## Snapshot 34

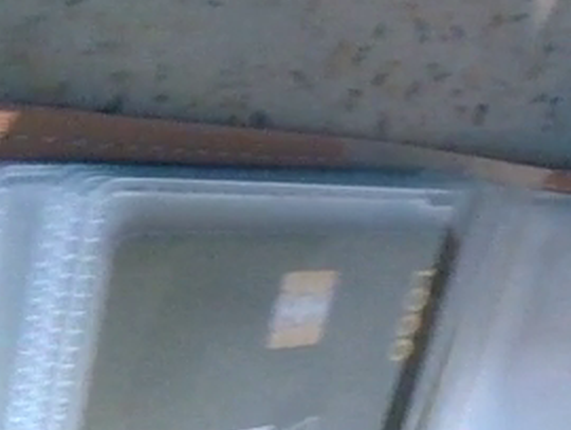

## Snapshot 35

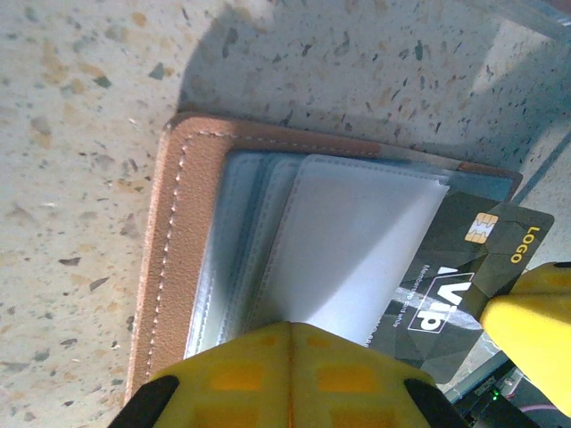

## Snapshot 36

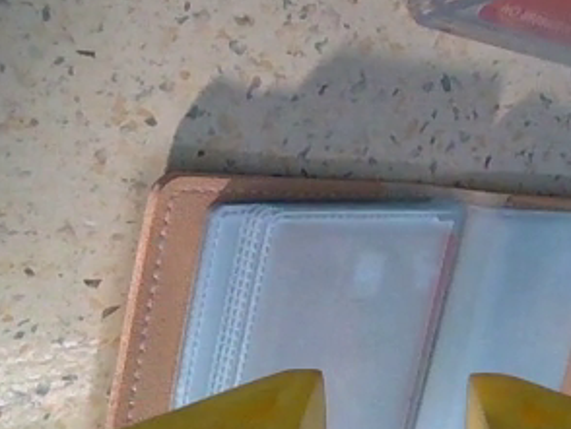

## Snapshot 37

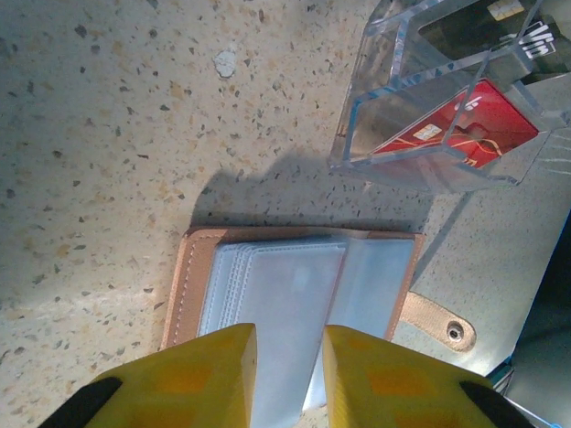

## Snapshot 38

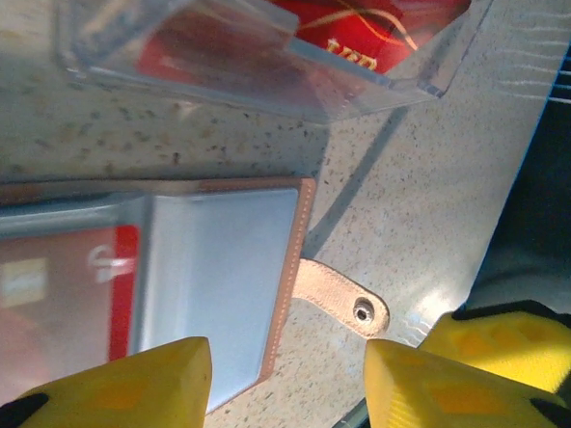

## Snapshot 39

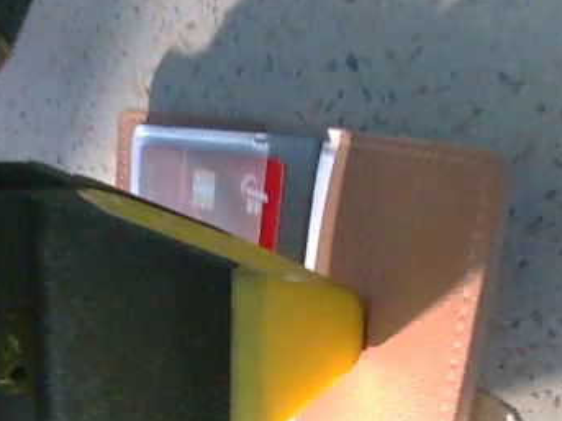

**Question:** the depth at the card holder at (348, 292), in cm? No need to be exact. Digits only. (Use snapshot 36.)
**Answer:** 17

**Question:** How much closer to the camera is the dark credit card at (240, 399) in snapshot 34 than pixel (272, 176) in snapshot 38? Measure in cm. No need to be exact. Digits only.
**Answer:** 4

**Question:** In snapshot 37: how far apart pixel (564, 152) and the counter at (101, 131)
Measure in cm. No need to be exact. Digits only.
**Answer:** 51

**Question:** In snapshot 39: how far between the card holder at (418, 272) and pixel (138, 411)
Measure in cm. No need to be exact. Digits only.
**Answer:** 7

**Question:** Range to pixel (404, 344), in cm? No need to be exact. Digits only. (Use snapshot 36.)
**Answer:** 19

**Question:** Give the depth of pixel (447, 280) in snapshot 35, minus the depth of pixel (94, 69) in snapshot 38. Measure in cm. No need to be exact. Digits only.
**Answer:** 4

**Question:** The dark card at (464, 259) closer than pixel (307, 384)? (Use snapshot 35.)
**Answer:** No.

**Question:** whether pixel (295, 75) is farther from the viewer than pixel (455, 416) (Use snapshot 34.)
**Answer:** No.

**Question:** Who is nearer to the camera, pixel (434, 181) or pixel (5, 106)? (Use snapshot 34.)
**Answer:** pixel (5, 106)

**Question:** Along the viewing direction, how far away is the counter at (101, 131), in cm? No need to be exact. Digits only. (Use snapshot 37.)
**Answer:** 9

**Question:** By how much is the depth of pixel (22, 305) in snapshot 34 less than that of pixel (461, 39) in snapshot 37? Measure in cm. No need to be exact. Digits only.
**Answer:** 5

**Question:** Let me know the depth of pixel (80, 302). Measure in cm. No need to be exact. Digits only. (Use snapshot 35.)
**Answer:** 7

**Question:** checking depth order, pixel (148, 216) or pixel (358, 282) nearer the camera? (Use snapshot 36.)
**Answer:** pixel (148, 216)

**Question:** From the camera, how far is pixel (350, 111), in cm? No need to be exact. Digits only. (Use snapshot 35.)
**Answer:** 9

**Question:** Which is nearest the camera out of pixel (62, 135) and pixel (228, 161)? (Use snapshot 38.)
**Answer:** pixel (62, 135)

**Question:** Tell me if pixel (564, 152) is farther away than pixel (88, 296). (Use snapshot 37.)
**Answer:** Yes.

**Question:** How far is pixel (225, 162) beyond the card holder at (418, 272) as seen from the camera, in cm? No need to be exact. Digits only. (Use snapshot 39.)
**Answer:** 4

